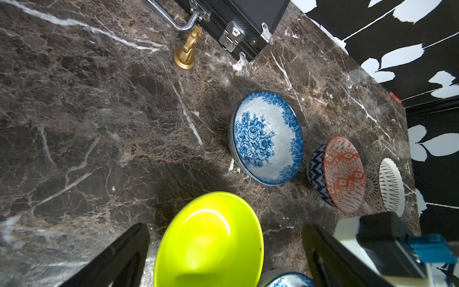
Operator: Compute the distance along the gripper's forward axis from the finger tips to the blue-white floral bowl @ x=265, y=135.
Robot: 16.6 cm from the fingertips.
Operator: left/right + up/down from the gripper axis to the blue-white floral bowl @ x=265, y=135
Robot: You'd move 6.3 cm to the right and 2.2 cm down.
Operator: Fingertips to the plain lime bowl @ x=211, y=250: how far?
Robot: 12.4 cm from the fingertips.
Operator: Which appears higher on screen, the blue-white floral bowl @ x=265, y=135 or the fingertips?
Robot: In the camera image, the blue-white floral bowl @ x=265, y=135 appears higher than the fingertips.
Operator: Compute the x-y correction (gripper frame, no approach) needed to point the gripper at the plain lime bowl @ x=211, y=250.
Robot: The alignment correction needed for the plain lime bowl @ x=211, y=250 in the tool frame is 1.7 cm to the left and 11.1 cm down.
